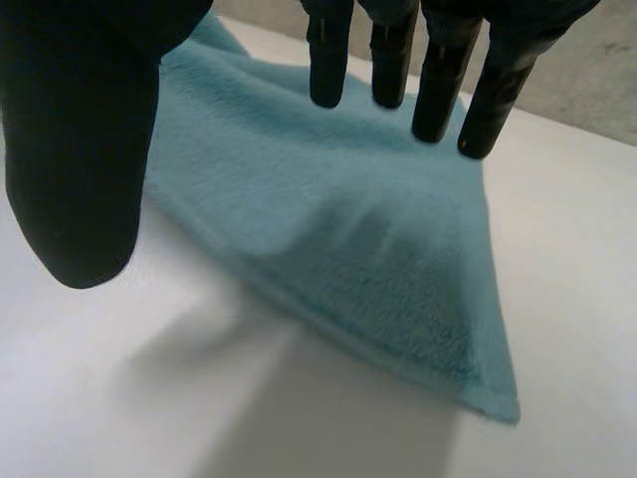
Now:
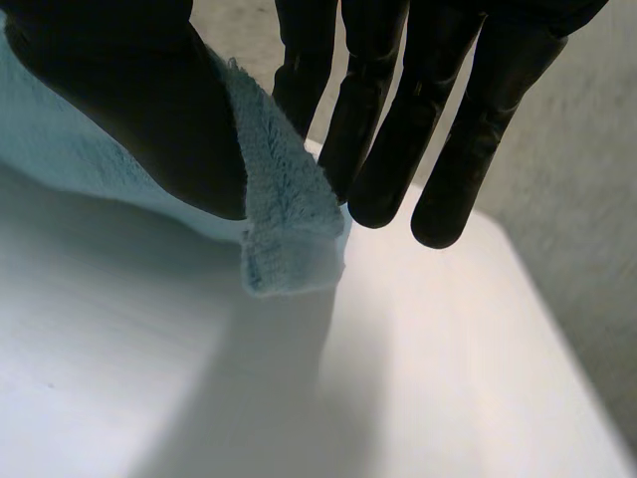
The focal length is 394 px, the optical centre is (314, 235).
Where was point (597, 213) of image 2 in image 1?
out of view
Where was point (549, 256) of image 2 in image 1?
out of view
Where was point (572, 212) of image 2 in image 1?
out of view
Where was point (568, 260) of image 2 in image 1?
out of view
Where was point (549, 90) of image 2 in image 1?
out of view
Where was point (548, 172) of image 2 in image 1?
out of view
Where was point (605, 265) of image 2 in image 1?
out of view
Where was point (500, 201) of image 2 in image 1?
out of view
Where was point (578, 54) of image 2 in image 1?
out of view
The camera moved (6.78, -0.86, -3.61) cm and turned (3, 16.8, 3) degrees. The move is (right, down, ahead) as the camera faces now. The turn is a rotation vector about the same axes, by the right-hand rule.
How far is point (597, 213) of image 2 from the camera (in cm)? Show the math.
Match in image 1: out of view, so can't triangulate
Estimated depth ≈ 67.4 cm
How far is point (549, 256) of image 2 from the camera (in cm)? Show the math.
Match in image 1: out of view, so can't triangulate
Estimated depth ≈ 72.2 cm
